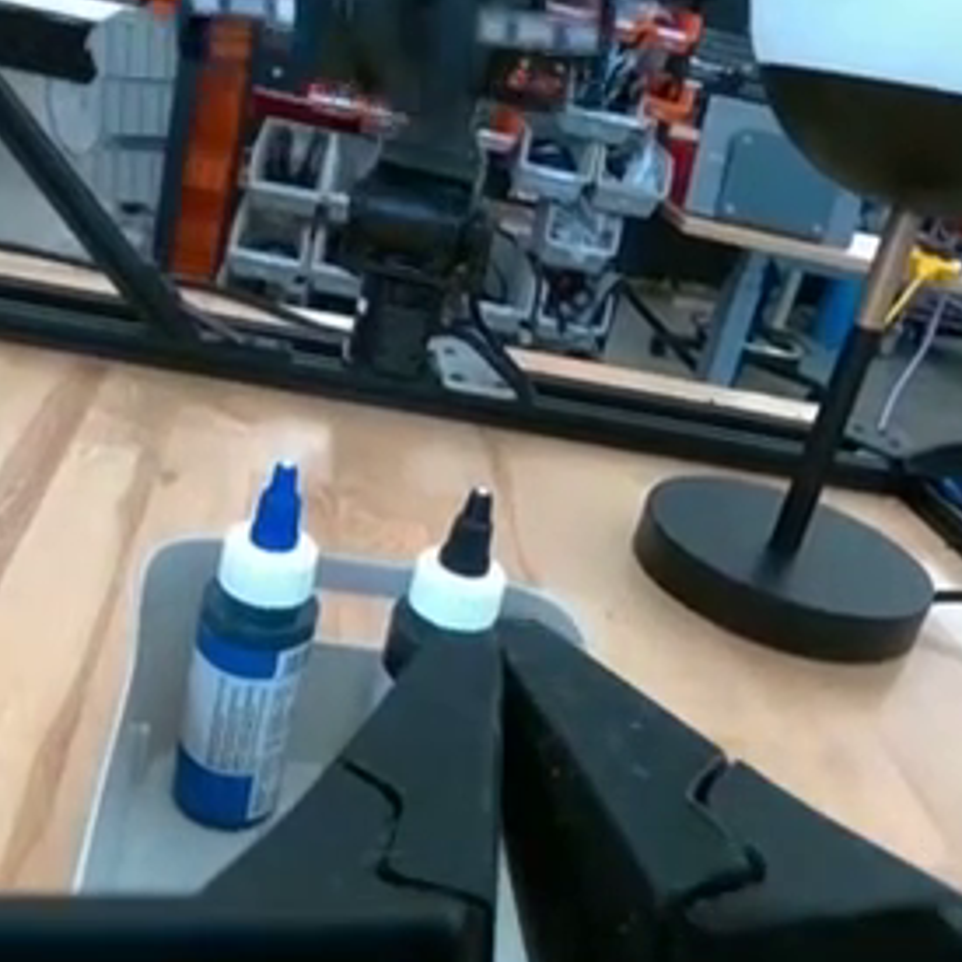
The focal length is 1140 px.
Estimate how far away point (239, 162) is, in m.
2.413
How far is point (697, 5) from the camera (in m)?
2.152
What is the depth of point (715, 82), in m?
2.208
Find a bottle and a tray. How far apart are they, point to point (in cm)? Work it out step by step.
Bottle: pixel (257, 606), depth ~ 31.8 cm
Tray: pixel (155, 851), depth ~ 33.7 cm
Offset in the image plane ~ 8.2 cm
Depth offset = 33.7 - 31.8 = 1.9 cm
Distance = sqrt(offset in the image plane**2 + depth offset**2) = sqrt(8.2**2 + 1.9**2) = 8.4 cm
